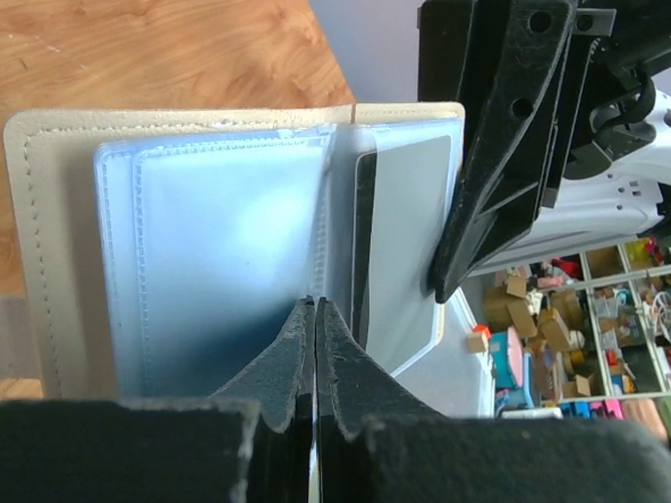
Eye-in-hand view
So which is further, the spot at [81, 355] or the spot at [592, 390]?
Answer: The spot at [592, 390]
The card holder at [45, 211] to the spot at [660, 421], how far in cm?
Answer: 477.3 cm
How far from the camera would you say the spot at [487, 367] is in cm?
Answer: 100.0 cm
I'm trying to figure out if the spot at [187, 350] or the card holder at [45, 211] is closer to the camera. Which?
Answer: The card holder at [45, 211]
How far off is the spot at [592, 390] from the spot at [92, 357] in cm?
Answer: 502.8 cm
Give the depth of the spot at [92, 357] relative to the camera. Give it in cm.
Answer: 10.1 cm
If I drew a straight line from the spot at [81, 355] to the spot at [187, 350], how long would it be in cm?
Answer: 2.2 cm
Depth of the spot at [660, 421] from the viewer in cm?
Answer: 387.0 cm
